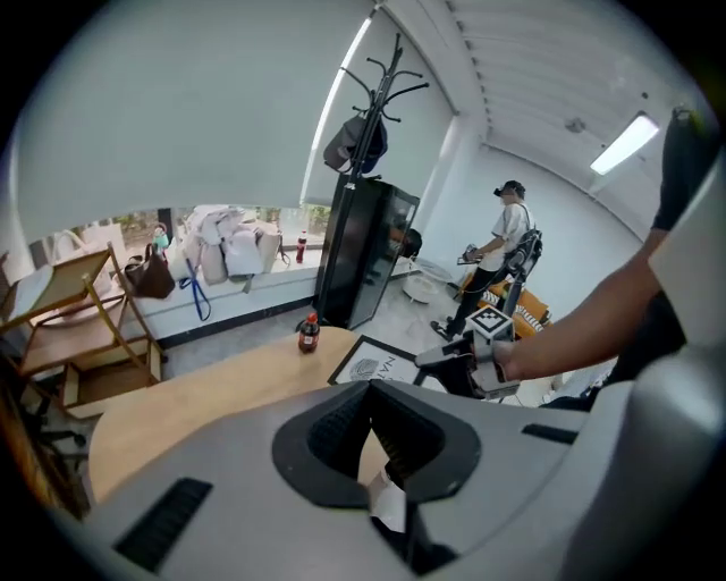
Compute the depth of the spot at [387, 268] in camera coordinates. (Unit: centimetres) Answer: 120.1 cm
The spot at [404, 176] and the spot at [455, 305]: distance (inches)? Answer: 75.6 in
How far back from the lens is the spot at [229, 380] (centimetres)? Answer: 37.6 cm
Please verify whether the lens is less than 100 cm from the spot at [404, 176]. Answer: No
